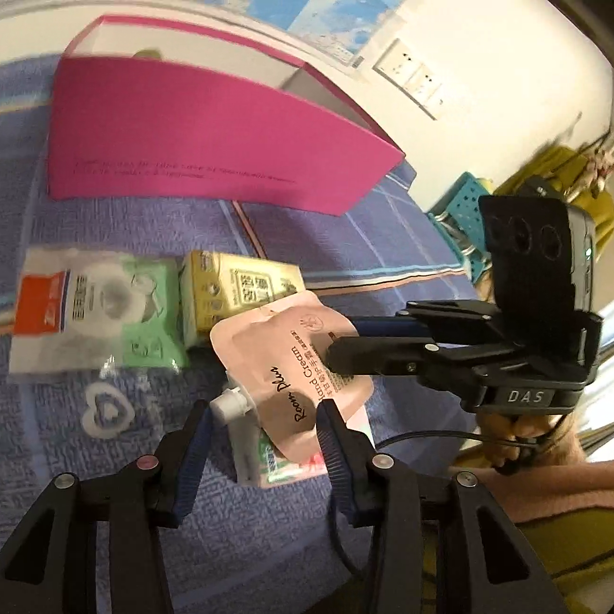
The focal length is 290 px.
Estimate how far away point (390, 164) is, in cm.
23.2
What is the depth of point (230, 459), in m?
0.13
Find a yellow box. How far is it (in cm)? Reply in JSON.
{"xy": [221, 286], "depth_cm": 14.7}
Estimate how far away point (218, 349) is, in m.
0.13
